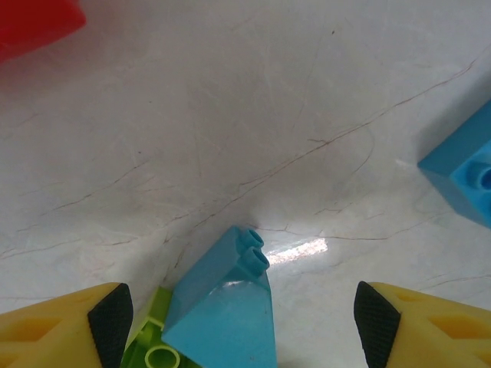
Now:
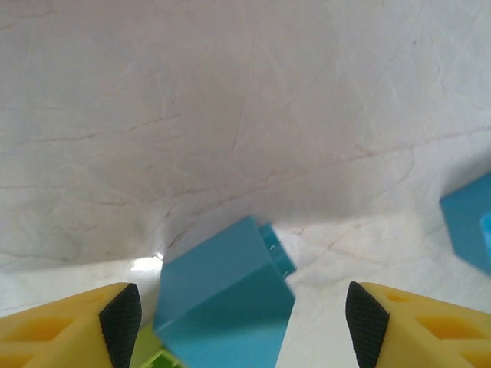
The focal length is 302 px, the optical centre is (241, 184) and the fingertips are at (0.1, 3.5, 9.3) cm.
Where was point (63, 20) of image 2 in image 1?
[43, 117]
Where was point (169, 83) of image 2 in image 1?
[131, 138]
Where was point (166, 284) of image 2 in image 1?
[174, 299]
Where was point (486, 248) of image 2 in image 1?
[470, 204]
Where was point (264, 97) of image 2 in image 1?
[211, 125]
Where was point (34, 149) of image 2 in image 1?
[53, 216]
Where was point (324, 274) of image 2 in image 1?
[324, 261]
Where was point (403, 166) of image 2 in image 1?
[364, 144]
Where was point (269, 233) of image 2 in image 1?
[249, 238]
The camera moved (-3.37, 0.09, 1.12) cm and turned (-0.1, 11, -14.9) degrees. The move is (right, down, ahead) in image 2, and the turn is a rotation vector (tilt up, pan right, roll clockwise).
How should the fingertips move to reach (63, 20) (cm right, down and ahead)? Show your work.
Match in image 1: (43, 117)
Lens distortion: small
Corrected for the turn = (43, 117) rotated by (0.1, -11, 14.9) degrees = (-23, 41)
Shift in x = -23 - 63 = -86 px
Pixels from centre = -23 - 241 = -264 px
Depth = (focal length * move right - pixels from centre * move ahead) / shift = (302 * (-3.37) - (-264) * 1.12) / (-86) = (-1017.74 - (-295.68)) / (-86) = -722.06 / (-86) = 8.4 cm
Right of the camera = (x - centre x) * depth / focal length = (63 - 241) * 8.4 / 302 = -5.0 cm
Down from the camera = (y - centre y) * depth / focal length = (20 - 184) * 8.4 / 302 = -4.6 cm
Offset = (right, down, depth) - fingertips = (-5.0, -4.6, 8.4) - (0.1, 3.5, 9.3) = (-5.1, -8.1, -0.9) cm
Is that point where the fingertips would close? no
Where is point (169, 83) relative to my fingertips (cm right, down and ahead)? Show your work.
Match in image 1: (131, 138)
Lens distortion: small
Corrected for the turn = (131, 138) rotated by (0.1, -11, 14.9) degrees = (78, 96)
Shift in x = 78 - 169 = -91 px
Pixels from centre = 78 - 241 = -163 px
Depth = (focal length * move right - pixels from centre * move ahead) / shift = (302 * (-3.37) - (-163) * 1.12) / (-91) = (-1017.74 - (-182.56)) / (-91) = -835.18 / (-91) = 9.2 cm
Right of the camera = (x - centre x) * depth / focal length = (169 - 241) * 9.2 / 302 = -2.2 cm
Down from the camera = (y - centre y) * depth / focal length = (83 - 184) * 9.2 / 302 = -3.1 cm
Offset = (right, down, depth) - fingertips = (-2.2, -3.1, 9.2) - (0.1, 3.5, 9.3) = (-2.3, -6.6, -0.1) cm
Is that point where the fingertips would close? no
